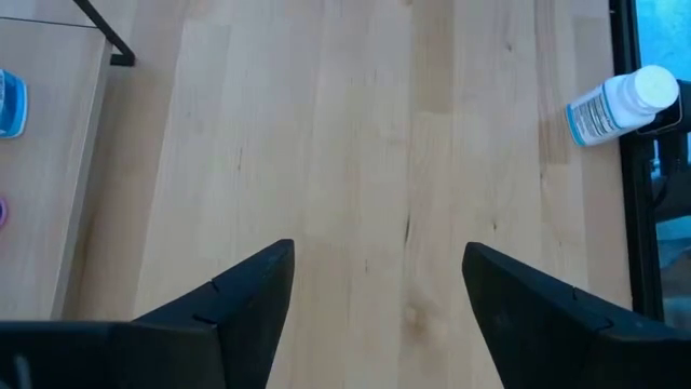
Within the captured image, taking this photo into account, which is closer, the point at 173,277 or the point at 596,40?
the point at 173,277

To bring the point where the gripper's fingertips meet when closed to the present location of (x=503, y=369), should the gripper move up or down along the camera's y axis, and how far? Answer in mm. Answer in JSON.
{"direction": "down", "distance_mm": 23}

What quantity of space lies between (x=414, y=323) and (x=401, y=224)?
9.2 cm

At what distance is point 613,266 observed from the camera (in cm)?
35.4

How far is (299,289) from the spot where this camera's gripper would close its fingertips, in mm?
221

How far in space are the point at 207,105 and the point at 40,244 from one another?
0.17 metres

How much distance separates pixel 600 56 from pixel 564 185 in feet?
0.54

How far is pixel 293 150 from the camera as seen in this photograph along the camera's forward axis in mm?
340

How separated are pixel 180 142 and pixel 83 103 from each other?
0.08 metres

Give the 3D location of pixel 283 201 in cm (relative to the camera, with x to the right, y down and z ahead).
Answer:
(-6.1, 0.5, 32.8)

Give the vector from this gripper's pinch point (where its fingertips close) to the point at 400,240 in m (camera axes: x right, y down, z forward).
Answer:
(0.039, 0.023, 0.224)

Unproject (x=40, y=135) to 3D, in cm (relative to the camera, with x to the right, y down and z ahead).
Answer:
(-24.1, -4.8, 27.1)

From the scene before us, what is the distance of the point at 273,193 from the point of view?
329 mm

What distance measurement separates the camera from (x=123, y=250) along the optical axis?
30.2 centimetres

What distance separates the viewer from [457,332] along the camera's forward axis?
0.32m

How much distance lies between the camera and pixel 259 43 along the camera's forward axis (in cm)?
35.9

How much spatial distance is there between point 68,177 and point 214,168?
4.31 inches

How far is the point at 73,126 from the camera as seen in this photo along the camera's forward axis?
27.6 centimetres

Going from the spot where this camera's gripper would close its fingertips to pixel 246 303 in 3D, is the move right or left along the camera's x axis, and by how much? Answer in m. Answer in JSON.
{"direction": "left", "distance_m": 0.030}

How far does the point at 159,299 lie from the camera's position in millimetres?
298

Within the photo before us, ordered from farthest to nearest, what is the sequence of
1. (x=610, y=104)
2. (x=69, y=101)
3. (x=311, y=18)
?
(x=311, y=18)
(x=610, y=104)
(x=69, y=101)

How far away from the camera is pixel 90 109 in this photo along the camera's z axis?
28.2 cm

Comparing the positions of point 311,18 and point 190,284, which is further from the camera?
point 311,18

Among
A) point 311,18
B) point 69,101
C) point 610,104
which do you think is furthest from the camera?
point 311,18

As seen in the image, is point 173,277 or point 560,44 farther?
point 560,44

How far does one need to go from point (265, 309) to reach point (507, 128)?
36.0cm

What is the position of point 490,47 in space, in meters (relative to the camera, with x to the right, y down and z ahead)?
(0.158, -0.166, 0.386)
